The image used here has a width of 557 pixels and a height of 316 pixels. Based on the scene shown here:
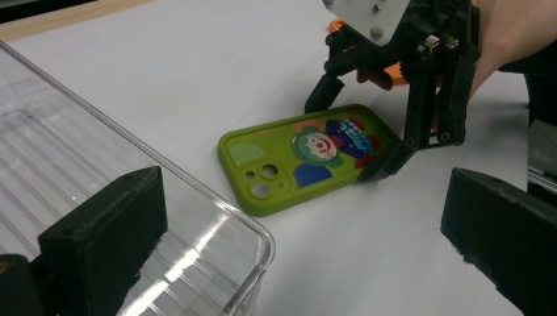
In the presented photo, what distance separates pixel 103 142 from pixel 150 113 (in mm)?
47

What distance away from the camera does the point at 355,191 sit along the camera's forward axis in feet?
0.742

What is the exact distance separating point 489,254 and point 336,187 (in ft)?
0.484

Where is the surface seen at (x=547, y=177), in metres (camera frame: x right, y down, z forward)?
(1.125, 0.079, 1.186)

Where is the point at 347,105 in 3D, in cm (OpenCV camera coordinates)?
(6.6, -5.0, 27.2)

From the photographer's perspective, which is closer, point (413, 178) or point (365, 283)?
point (365, 283)

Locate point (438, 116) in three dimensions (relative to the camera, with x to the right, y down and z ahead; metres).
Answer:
(0.104, -0.027, 0.185)

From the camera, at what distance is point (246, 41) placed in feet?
1.191

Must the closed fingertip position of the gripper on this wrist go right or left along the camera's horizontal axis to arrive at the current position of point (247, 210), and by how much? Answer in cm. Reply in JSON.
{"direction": "left", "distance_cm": 3.1}

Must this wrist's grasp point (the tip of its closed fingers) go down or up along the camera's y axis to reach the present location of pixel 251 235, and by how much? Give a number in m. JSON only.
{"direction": "down", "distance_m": 0.044}

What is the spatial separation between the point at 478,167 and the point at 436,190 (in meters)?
0.061

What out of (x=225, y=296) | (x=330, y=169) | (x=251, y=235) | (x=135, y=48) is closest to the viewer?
(x=225, y=296)

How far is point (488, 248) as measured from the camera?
0.239 feet

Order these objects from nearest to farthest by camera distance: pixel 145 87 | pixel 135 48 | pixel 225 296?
pixel 225 296 < pixel 145 87 < pixel 135 48

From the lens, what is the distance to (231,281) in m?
0.169

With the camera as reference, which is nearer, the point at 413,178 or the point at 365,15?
the point at 365,15

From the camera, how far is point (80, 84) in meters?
0.269

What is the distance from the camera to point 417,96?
7.49 inches

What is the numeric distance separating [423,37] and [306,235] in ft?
0.479

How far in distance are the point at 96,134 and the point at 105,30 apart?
185mm

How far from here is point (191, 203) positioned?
7.87 inches

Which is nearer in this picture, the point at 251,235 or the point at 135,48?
the point at 251,235

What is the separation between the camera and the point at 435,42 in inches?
6.79

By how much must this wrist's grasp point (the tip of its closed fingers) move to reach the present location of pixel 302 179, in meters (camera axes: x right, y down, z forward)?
(0.008, 0.008, 0.098)

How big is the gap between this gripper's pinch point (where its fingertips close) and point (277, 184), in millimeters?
93

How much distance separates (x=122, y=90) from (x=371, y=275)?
0.267 meters

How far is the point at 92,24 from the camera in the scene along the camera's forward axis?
348 millimetres
